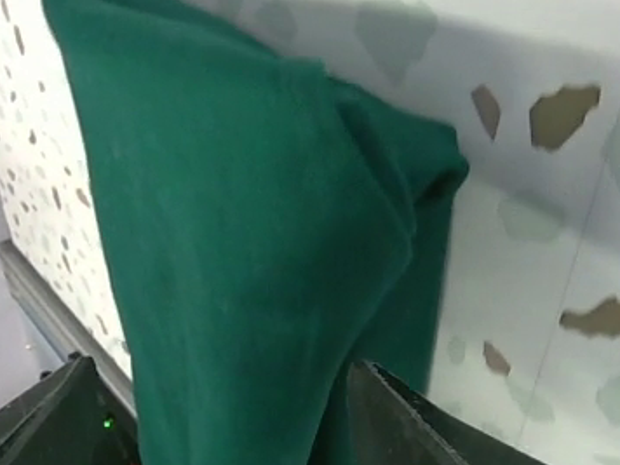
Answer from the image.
Which is closest to the camera between pixel 242,202 and pixel 479,377?
pixel 242,202
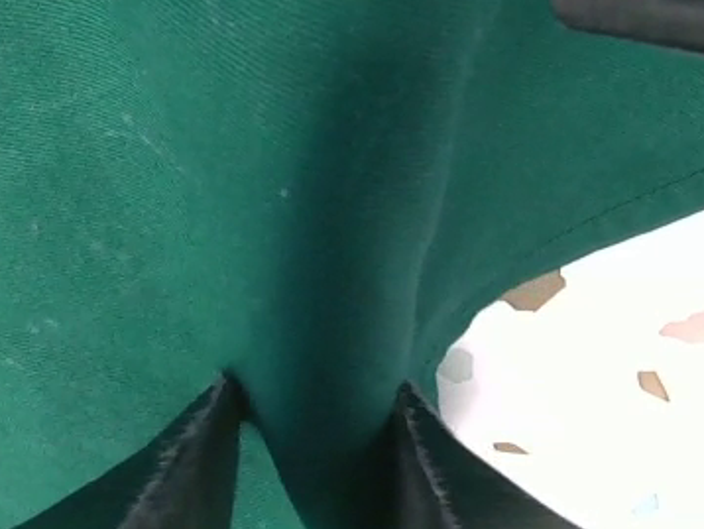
Which is closest to the camera between pixel 233,0 and pixel 14,244?
pixel 233,0
